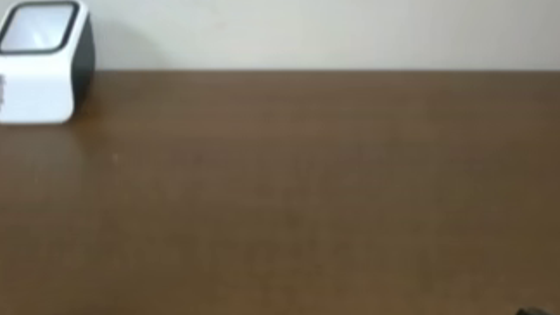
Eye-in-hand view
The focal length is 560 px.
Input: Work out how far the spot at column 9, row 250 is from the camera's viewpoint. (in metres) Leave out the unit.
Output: 0.370
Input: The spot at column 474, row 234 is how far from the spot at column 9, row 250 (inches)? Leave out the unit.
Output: 12.4
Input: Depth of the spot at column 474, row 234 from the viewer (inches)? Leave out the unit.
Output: 15.3
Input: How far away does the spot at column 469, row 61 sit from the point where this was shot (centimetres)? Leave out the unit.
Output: 63.0
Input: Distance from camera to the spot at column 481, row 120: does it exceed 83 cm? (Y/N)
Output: N.
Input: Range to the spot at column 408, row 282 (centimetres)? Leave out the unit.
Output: 35.0
